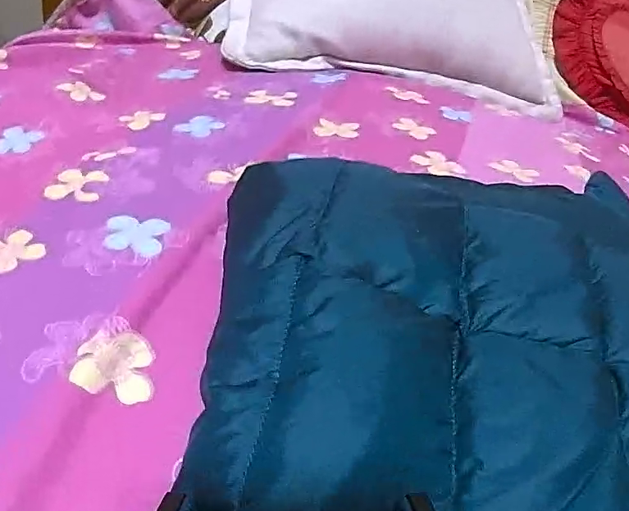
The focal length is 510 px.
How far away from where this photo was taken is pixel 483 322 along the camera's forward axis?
0.527ft

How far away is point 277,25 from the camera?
51.9 cm

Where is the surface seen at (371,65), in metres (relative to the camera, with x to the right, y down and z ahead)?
(0.063, -0.217, 0.540)

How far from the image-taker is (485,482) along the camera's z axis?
117 millimetres

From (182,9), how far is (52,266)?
22.31 inches

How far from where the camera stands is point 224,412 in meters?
0.12

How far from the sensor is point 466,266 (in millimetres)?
181

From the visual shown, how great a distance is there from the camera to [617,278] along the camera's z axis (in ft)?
0.64

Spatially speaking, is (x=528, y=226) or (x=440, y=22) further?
(x=440, y=22)

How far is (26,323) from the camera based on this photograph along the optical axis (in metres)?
0.20

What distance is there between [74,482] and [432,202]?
0.18 meters

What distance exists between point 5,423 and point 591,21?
0.93 metres

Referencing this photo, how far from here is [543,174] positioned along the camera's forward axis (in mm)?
392

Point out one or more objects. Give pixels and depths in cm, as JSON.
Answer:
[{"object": "teal puffer jacket", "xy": [504, 400], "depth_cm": 13.7}]

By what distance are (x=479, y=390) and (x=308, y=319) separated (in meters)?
0.05

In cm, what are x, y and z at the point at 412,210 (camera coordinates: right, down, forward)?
(3.8, -1.9, 19.7)

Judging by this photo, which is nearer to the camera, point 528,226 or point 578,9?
point 528,226

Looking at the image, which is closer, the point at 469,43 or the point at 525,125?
the point at 525,125
